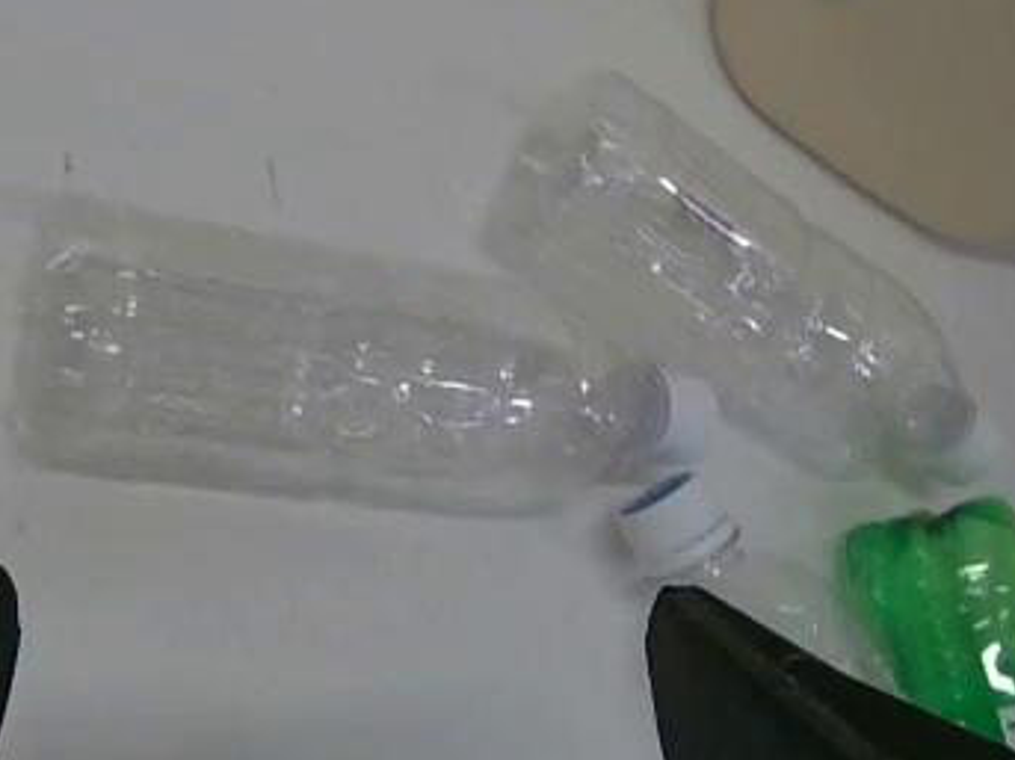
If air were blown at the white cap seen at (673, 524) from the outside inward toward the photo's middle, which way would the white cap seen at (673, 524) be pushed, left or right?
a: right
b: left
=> b: left
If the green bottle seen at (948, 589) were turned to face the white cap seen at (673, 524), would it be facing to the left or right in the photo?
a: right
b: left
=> b: left
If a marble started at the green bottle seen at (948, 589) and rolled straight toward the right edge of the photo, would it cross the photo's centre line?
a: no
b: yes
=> a: no
